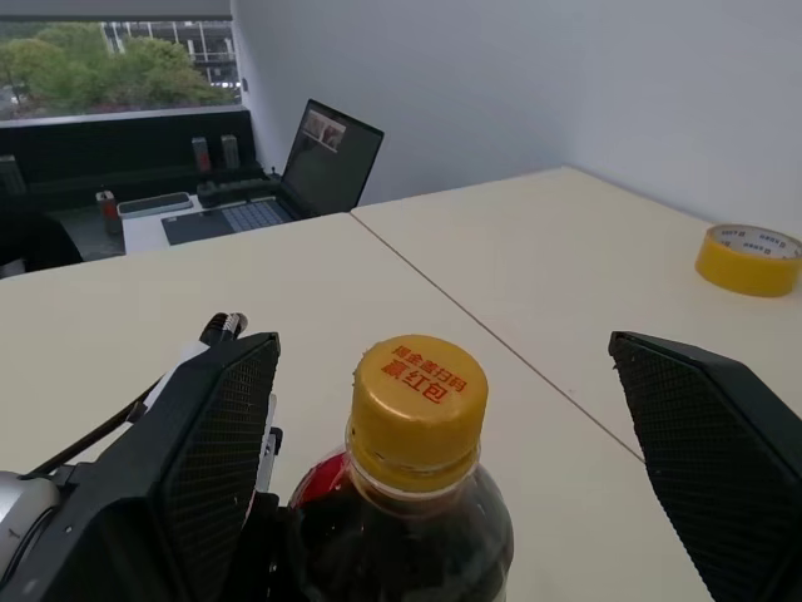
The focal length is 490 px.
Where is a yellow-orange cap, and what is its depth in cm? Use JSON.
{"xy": [416, 395], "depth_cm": 9.1}
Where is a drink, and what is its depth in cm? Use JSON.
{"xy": [414, 541], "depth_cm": 10.2}
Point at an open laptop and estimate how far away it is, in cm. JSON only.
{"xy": [328, 156], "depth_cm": 96.7}
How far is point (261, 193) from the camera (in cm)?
98.8
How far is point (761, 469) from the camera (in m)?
0.063
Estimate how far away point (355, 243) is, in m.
0.595
